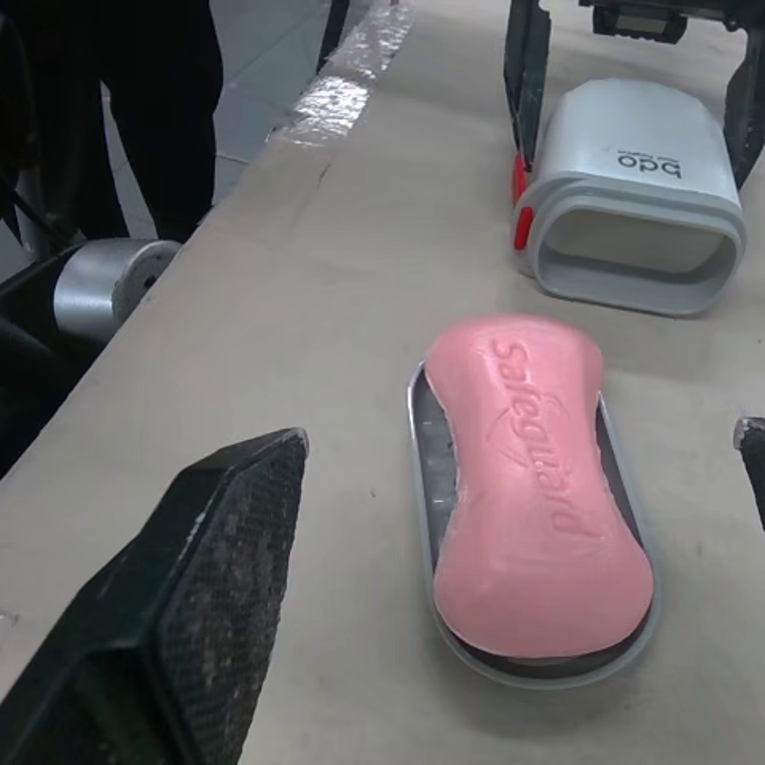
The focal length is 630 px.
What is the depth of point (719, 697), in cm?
13.9
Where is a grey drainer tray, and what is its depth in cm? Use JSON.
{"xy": [431, 431], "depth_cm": 17.4}
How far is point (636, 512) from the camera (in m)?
0.16
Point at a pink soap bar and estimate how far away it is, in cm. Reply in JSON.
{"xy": [544, 574], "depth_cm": 12.8}
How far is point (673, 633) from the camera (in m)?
0.15
